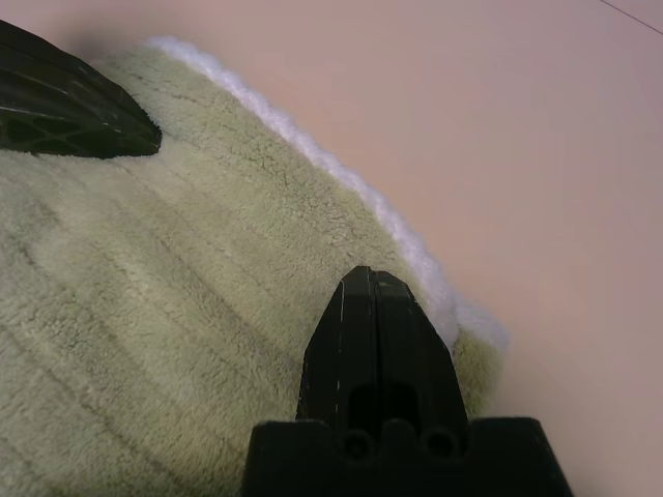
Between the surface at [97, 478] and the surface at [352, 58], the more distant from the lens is the surface at [352, 58].
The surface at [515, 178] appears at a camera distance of 7 in.
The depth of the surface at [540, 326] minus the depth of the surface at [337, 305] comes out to 2 in.
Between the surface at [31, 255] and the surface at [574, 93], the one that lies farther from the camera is the surface at [574, 93].
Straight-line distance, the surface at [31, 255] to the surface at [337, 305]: 4 in.
